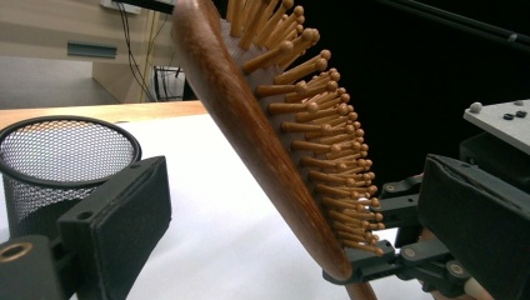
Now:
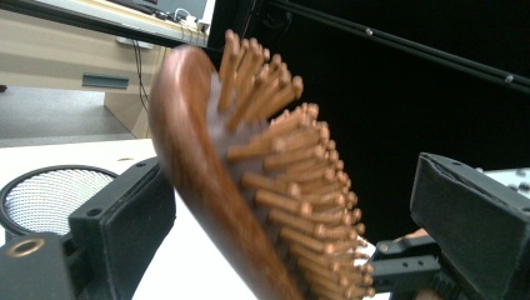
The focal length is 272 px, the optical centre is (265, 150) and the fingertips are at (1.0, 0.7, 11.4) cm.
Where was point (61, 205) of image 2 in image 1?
[59, 157]
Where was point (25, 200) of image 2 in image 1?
[20, 149]
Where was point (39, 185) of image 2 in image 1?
[34, 136]
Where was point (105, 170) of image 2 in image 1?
[103, 121]
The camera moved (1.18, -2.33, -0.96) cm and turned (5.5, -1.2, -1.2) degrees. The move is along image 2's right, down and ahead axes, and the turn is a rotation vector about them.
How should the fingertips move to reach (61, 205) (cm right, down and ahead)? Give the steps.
Match in image 1: (59, 157)
Lens distortion: small
With the camera's turn undone = (59, 157) rotated by (-5.5, 1.2, 1.2) degrees = (66, 179)
Shift in y = 179 - 205 = -26 px
Pixels from centre = 179 - 150 = 29 px
Depth = (focal length * move down - pixels from centre * move ahead) / shift = (272 * (-2.33) - 29 * (-0.96)) / (-26) = (-633.76 - (-27.84)) / (-26) = -605.92 / (-26) = 23.3 cm
Right of the camera ≈ -17.6 cm
Down from the camera ≈ 4.8 cm
From the fingertips = (right, down, depth) - fingertips = (-17.6, 4.8, 23.3) - (1.0, 0.7, 11.4) = (-18.6, 4.1, 11.9) cm
Would the fingertips close on that exact spot? no
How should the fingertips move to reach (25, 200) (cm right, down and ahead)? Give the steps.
Match in image 1: (20, 149)
Lens distortion: small
With the camera's turn undone = (20, 149) rotated by (-5.5, 1.2, 1.2) degrees = (29, 170)
Shift in y = 170 - 200 = -30 px
Pixels from centre = 170 - 150 = 20 px
Depth = (focal length * move down - pixels from centre * move ahead) / shift = (272 * (-2.33) - 20 * (-0.96)) / (-30) = (-633.76 - (-19.2)) / (-30) = -614.56 / (-30) = 20.5 cm
Right of the camera ≈ -18.3 cm
Down from the camera ≈ 3.8 cm
From the fingertips = (right, down, depth) - fingertips = (-18.3, 3.8, 20.5) - (1.0, 0.7, 11.4) = (-19.3, 3.1, 9.1) cm
Would the fingertips close on that exact spot? no
